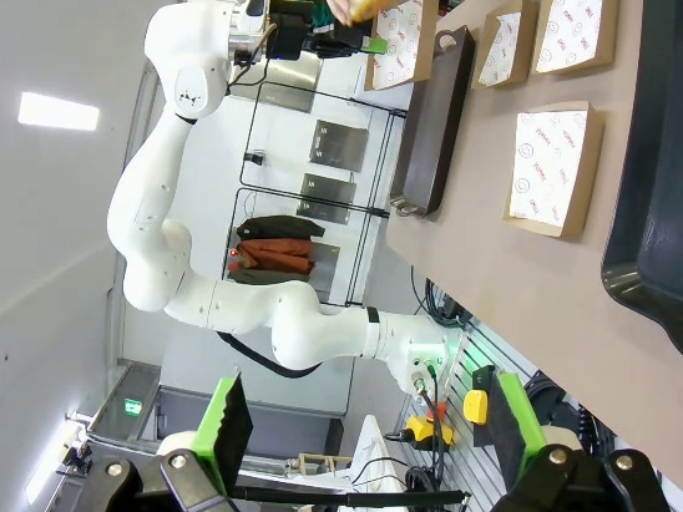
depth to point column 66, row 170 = 266cm
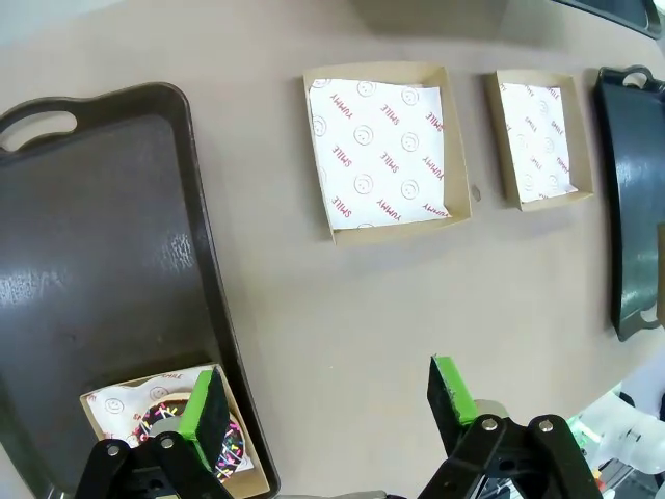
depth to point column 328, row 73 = 29cm
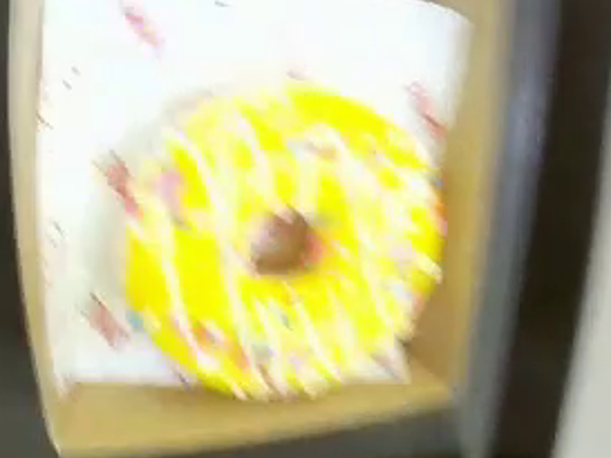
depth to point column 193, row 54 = 24cm
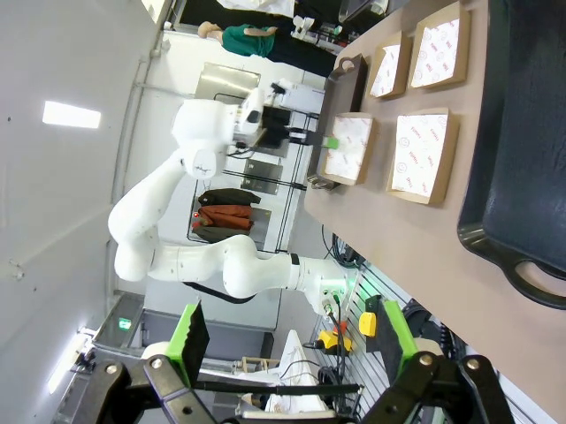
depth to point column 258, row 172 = 443cm
